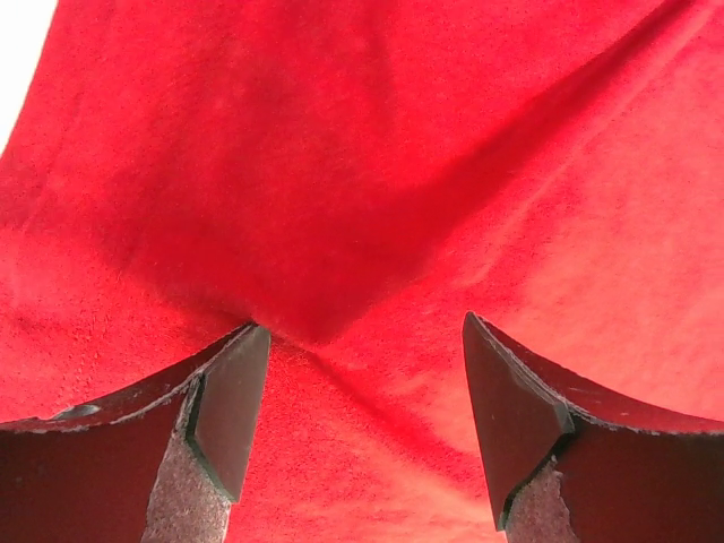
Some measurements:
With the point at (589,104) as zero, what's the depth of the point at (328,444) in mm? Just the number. 24
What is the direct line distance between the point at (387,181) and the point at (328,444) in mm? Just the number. 104
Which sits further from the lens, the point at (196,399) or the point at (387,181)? point at (387,181)
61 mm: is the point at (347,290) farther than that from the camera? yes
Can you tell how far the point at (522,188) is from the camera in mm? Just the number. 152
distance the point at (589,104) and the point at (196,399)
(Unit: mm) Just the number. 152
